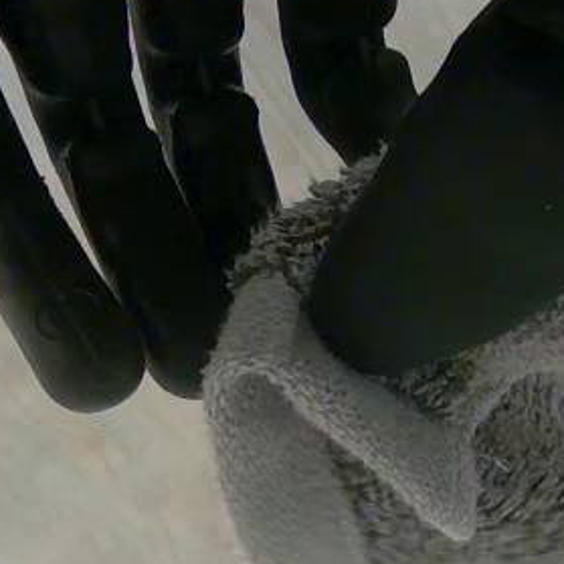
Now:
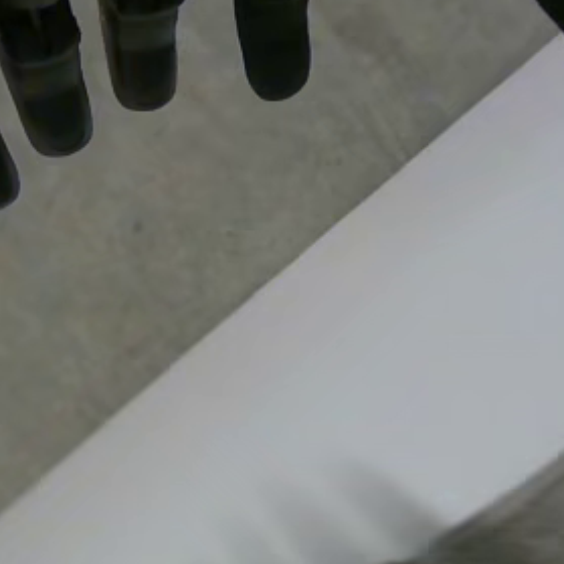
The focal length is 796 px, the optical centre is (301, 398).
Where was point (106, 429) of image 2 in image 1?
out of view
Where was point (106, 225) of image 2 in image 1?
[201, 428]
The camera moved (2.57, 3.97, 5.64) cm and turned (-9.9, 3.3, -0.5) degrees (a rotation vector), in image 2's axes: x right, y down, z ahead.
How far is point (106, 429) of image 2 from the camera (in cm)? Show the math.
In image 1: out of view, so can't triangulate
Estimated depth ≈ 61.8 cm
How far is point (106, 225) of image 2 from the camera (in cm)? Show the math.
In image 1: (201, 428)
Lens distortion: small
Corrected for the turn = (201, 428) rotated by (9.9, -3.3, 0.5) degrees = (153, 288)
Disparity in y = 288 − 225 = 63 px
Pixels from centre = 288 − 398 = -110 px
Depth = (focal length × move down − pixels from centre × move ahead) / disparity = (796 × 3.97 − (-110) × 5.64) / 63 = (3160.12 − (-620.4)) / 63 = 3780.52 / 63 = 60.0 cm
